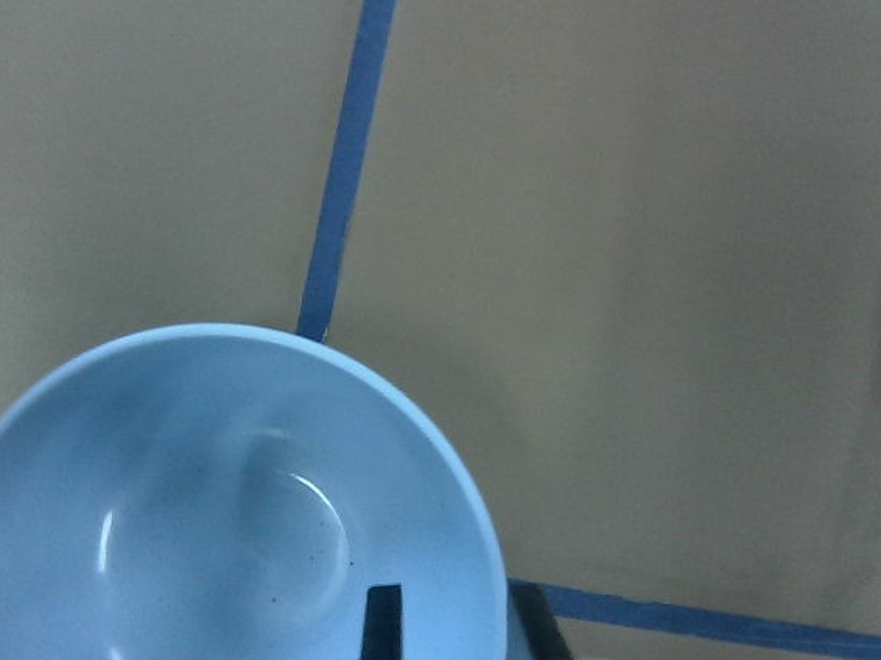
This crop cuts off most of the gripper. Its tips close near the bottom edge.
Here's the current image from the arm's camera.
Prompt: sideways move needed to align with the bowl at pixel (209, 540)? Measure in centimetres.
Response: left: 6.8 centimetres

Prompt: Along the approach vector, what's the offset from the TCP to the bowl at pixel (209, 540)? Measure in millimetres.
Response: 52 millimetres

